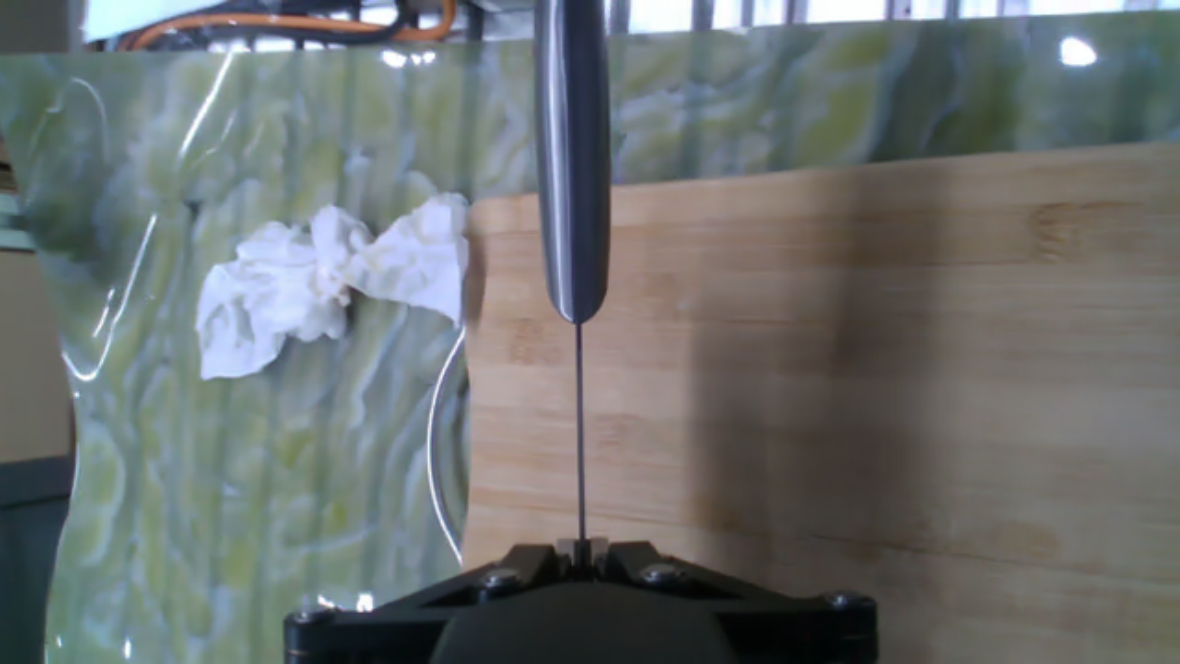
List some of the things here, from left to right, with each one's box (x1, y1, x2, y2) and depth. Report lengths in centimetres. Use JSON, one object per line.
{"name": "crumpled white tissue", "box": [195, 194, 468, 380], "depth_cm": 45.3}
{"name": "wooden cutting board", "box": [465, 144, 1180, 664], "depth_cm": 29.4}

